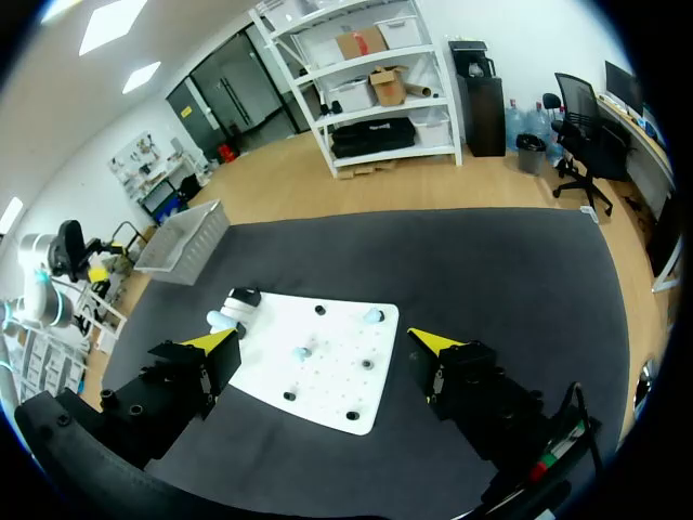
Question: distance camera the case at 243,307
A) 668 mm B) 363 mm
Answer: B

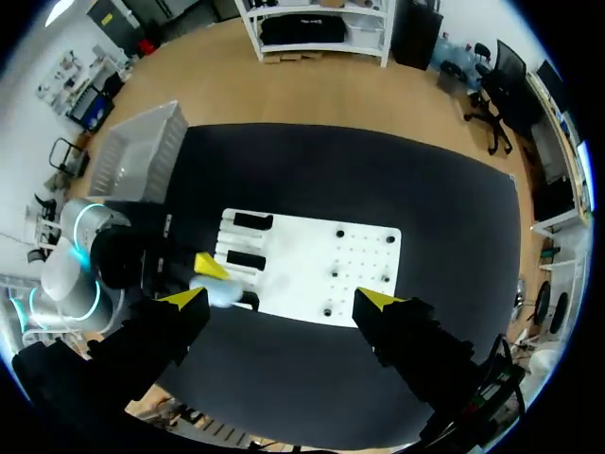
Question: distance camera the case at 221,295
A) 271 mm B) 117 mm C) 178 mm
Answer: C

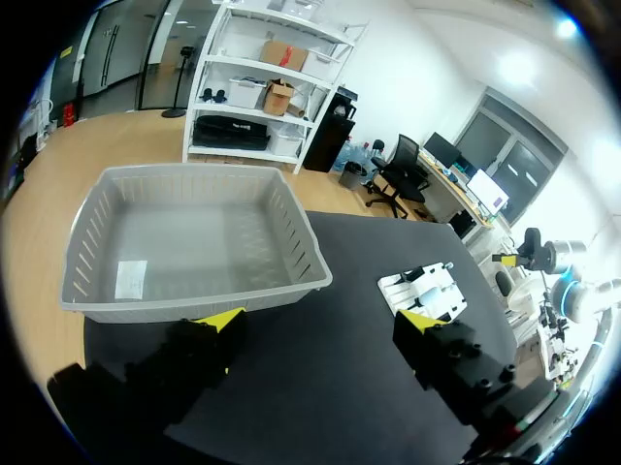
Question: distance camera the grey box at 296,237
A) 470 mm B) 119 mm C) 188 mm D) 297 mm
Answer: D

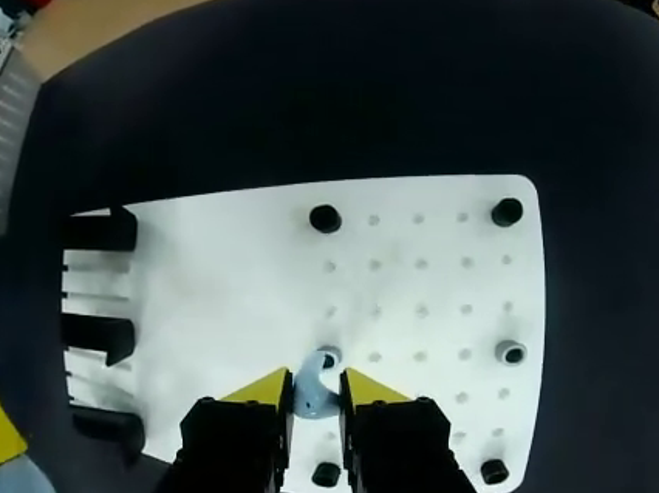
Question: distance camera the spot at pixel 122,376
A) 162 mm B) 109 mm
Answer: A

